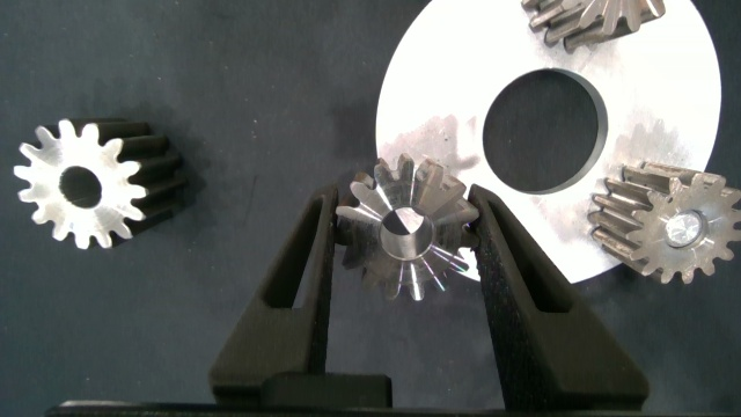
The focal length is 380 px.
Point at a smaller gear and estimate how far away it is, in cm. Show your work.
Location: (667, 219)
Edge pixels: (656, 273), (676, 168)
Size in pixels = √((676 - 656)² + (273 - 168)²) = 107 px
True size ≈ 4.2 cm
Depth = focal length · true size / size in pixels = 380 · 4.2 / 107 = 14.9 cm
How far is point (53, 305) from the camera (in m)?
0.185
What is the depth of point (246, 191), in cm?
16.9
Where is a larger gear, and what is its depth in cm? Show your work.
Location: (428, 207)
Edge pixels: (372, 285), (440, 165)
Size in pixels = √((440 - 372)² + (285 - 165)²) = 138 px
True size ≈ 4.1 cm
Depth = focal length · true size / size in pixels = 380 · 4.1 / 138 = 11.3 cm
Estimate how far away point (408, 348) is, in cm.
18.8
